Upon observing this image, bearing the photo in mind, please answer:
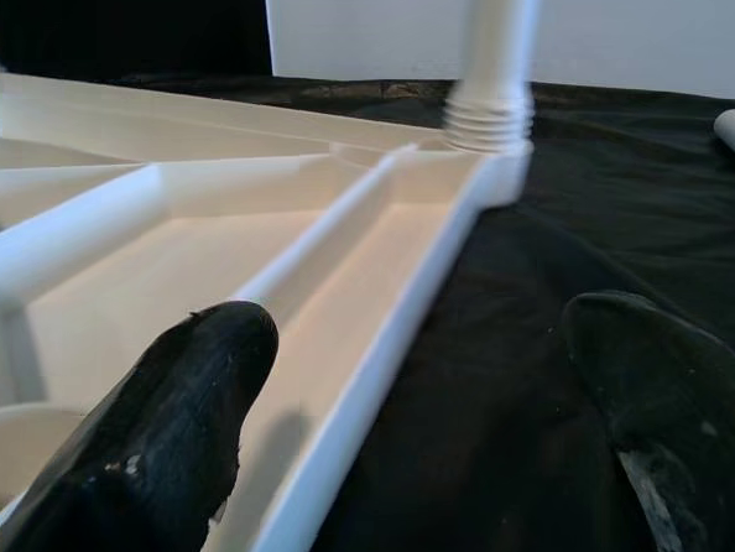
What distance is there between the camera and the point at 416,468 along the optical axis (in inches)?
5.56

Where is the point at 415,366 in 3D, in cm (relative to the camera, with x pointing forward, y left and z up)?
(17.9, -1.7, -3.2)

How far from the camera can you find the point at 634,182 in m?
0.33

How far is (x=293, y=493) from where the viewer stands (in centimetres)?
11.5

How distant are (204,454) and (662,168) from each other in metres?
0.38

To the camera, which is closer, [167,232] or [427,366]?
[427,366]

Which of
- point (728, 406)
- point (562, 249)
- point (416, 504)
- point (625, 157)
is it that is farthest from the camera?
point (625, 157)

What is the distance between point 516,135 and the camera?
0.876 feet

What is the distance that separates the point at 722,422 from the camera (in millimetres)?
62

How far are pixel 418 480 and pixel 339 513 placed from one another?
0.076ft

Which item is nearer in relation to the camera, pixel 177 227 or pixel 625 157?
pixel 177 227

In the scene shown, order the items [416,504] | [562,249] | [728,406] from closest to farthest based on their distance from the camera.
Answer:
[728,406] → [416,504] → [562,249]

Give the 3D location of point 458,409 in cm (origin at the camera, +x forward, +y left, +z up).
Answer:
(16.0, -2.9, -4.3)

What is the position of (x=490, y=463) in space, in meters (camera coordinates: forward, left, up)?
(0.141, -0.035, -0.053)

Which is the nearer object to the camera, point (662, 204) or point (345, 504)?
point (345, 504)

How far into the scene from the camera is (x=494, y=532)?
123mm

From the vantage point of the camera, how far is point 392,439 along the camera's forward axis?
0.492 ft

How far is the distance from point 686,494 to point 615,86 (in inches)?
22.96

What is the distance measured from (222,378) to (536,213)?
0.796 ft

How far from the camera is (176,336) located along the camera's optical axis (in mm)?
78

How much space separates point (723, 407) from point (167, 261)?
0.21 m

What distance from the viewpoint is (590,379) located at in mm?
94

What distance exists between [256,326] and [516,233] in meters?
0.20
